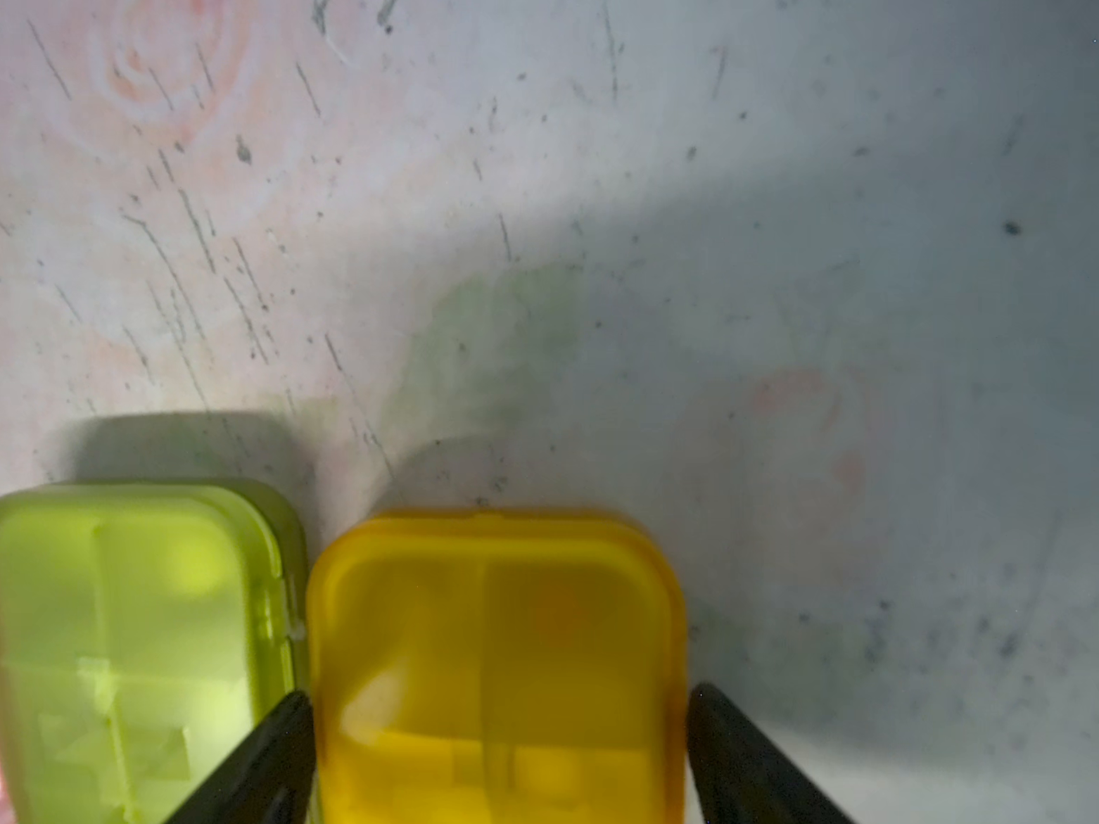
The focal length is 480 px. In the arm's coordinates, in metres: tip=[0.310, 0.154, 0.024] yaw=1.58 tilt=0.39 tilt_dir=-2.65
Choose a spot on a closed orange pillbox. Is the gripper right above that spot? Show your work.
Closed orange pillbox: pixel (494, 659)
Going straight down, the gripper lands at: (491, 707)
Gap right in the picture ~ 0.003 m
Gap up in the picture ~ 0.015 m
Picture right, in the arm's axes = (cos(yaw), sin(yaw)) = (cos(1.58), sin(1.58)) = (-0.009, 1.000)
Picture up, in the arm's axes = (-sin(yaw), cos(yaw)) = (-1.000, -0.009)
Move = gap right * picture right + gap up * picture up = 0.003 * (-0.009, 1.000) + 0.015 * (-1.000, -0.009) = (-0.015, 0.003) m
New position = tip + move = (0.310, 0.154) + (-0.015, 0.003) = (0.295, 0.157) m
Distance to move = sqrt((-0.015)**2 + 0.003**2) = 0.015 m
Lined up (within 0.02 m)? 0.015 < 0.02, so yes
